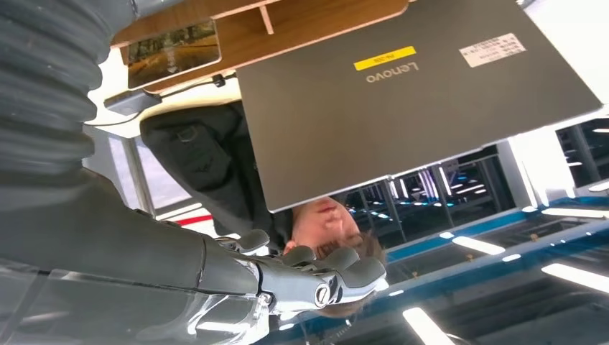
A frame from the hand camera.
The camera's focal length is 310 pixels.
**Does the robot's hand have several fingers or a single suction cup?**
The robot's hand has several fingers.

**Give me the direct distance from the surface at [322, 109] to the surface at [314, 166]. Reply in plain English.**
Roughly 74 millimeters.

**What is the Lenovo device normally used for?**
Computing work

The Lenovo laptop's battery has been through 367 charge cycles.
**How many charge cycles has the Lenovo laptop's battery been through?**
The laptop's battery has been through 367 charge cycles.

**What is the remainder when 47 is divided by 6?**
The remainder is 5.

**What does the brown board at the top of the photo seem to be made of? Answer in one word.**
Wood

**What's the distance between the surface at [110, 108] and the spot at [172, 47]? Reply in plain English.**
Somewhere around 371 millimeters.

